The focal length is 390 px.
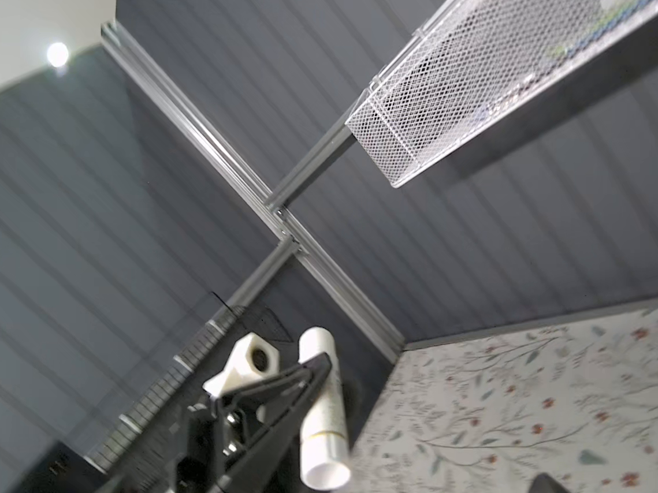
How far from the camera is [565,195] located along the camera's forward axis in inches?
21.40

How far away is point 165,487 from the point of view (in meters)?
0.19

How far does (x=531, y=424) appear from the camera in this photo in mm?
526

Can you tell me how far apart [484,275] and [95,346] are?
2.326 ft

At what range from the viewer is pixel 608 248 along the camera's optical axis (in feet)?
1.82

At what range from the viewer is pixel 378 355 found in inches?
38.50

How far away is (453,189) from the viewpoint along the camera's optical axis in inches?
25.25

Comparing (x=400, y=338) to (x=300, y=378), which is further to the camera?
(x=400, y=338)

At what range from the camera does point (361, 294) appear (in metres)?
0.97

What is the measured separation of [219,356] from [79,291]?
27.1 cm

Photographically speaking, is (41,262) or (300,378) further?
(41,262)

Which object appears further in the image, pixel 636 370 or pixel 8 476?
pixel 8 476

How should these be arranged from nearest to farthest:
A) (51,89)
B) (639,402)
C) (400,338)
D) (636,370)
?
(639,402)
(636,370)
(51,89)
(400,338)

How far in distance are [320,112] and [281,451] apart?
23.27 inches

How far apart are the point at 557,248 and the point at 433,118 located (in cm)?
30.8

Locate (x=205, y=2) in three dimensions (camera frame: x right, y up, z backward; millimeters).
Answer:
(-209, 387, -693)

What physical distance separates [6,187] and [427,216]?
29.10 inches

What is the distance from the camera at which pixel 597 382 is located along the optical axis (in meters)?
0.50

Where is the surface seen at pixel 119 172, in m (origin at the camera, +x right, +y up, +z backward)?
(-0.421, 0.137, -0.799)

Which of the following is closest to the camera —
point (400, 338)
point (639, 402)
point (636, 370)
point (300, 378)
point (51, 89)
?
point (300, 378)

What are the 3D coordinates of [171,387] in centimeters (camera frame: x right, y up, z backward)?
(-28.8, -24.5, -70.3)

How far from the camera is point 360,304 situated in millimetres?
967

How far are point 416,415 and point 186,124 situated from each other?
29.67 inches
